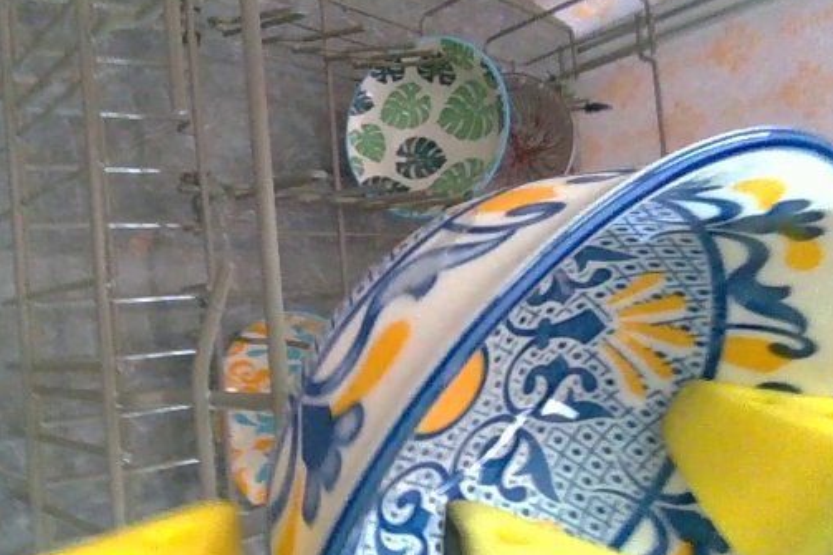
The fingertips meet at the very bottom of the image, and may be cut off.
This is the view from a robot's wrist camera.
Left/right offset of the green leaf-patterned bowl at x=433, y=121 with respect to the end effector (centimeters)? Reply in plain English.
Maybe 6.7 cm to the right.
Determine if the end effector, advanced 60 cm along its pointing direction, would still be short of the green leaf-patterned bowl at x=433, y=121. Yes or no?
No
